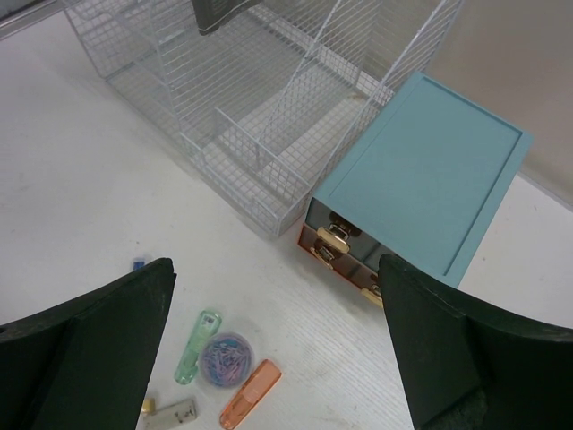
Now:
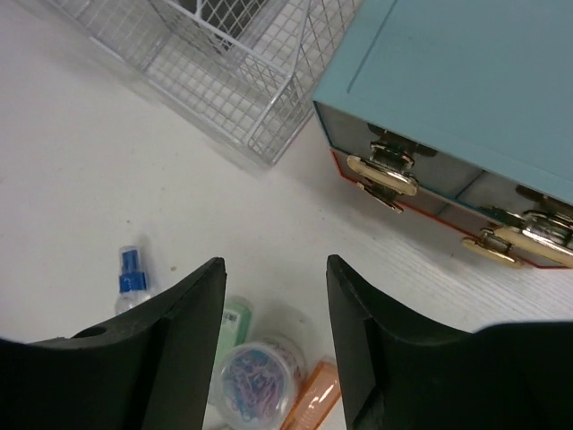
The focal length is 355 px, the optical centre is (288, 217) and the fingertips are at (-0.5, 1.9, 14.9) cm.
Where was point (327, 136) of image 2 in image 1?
[306, 217]
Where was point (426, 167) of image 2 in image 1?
[353, 241]
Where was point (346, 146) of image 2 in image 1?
[314, 224]
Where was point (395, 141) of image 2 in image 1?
[342, 225]
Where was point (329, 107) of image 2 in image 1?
[318, 201]
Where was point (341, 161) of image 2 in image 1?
[307, 233]
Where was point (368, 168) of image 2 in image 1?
[327, 235]
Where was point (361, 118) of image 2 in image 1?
[330, 209]
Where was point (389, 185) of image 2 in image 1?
[335, 245]
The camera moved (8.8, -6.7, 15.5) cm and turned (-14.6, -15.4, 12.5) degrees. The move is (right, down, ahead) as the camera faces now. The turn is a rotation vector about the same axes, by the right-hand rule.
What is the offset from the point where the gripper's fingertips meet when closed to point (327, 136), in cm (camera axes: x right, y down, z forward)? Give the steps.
Match in image 1: (306, 217)
Lens distortion: small
Without the rotation = (306, 217) rotated by (14.6, 15.4, -12.5) degrees = (397, 107)
Parallax in x = 397 - 327 = 70 px
Pixels from centre = 397 - 288 = 109 px
Depth = (focal length · move right - pixels from centre · move ahead) / parallax = (355 · 8.8 - 109 · 15.5) / 70 = (3124 - 1689.5) / 70 = 1434.5 / 70 = 20.5 cm
Right of the camera = (x - centre x) · depth / focal length = (327 - 288) · 20.5 / 355 = 2.3 cm
Down from the camera = (y - centre y) · depth / focal length = (136 - 217) · 20.5 / 355 = -4.7 cm
Offset = (right, down, depth) - fingertips = (2.3, -4.7, 20.5) - (-0.5, 1.9, 14.9) = (2.8, -6.6, 5.6) cm
Would the fingertips close on that exact spot? no
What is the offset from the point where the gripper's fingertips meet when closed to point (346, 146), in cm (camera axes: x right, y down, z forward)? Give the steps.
Match in image 1: (314, 224)
Lens distortion: small
Without the rotation = (314, 224) rotated by (14.6, 15.4, -12.5) degrees = (407, 112)
Parallax in x = 407 - 346 = 61 px
Pixels from centre = 407 - 288 = 119 px
Depth = (focal length · move right - pixels from centre · move ahead) / parallax = (355 · 8.8 - 119 · 15.5) / 61 = (3124 - 1844.5) / 61 = 1279.5 / 61 = 21.0 cm
Right of the camera = (x - centre x) · depth / focal length = (346 - 288) · 21.0 / 355 = 3.4 cm
Down from the camera = (y - centre y) · depth / focal length = (146 - 217) · 21.0 / 355 = -4.2 cm
Offset = (right, down, depth) - fingertips = (3.4, -4.2, 21.0) - (-0.5, 1.9, 14.9) = (3.9, -6.1, 6.1) cm
Would the fingertips close on that exact spot? no
